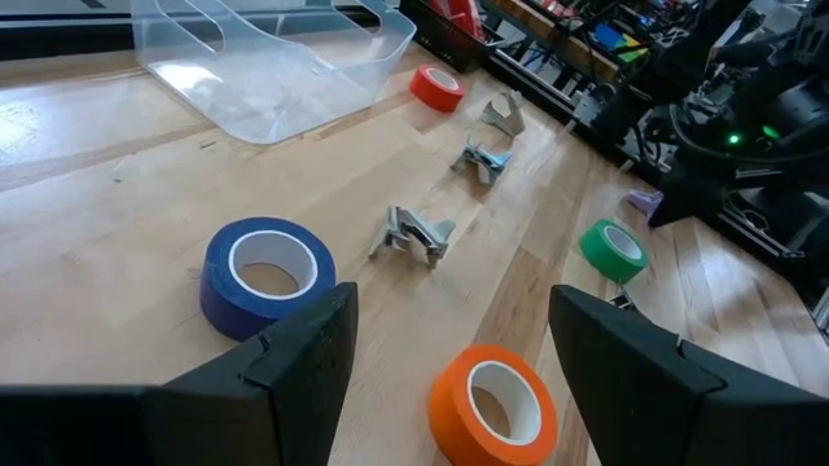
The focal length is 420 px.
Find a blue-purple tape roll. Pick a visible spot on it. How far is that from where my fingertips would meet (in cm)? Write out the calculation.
Where the fingertips would meet: at (456, 309), depth: about 11.0 cm
Blue-purple tape roll: at (261, 240), depth: about 21.8 cm
Ahead = object depth - fingertip depth = 21.8 - 11.0 = 10.8 cm
Right of the fingertips: about -9.1 cm
Down from the fingertips: about -1.7 cm
Distance = sqrt(ahead^2 + right^2 + down^2) = sqrt(10.8^2 + (-9.1)^2 + (-1.7)^2) = 14.2 cm
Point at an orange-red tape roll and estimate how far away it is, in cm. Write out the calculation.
Location: (487, 368)
Opposite edges: (429, 405), (553, 405)
Apparent size = 553 - 429 = 124 px
Physical size: about 6.7 cm
Depth = focal length * physical size / apparent size = 420 * 6.7 / 124 = 22.7 cm
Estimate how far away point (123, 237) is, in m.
0.205
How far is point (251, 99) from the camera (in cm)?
27.7
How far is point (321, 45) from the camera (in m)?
0.475
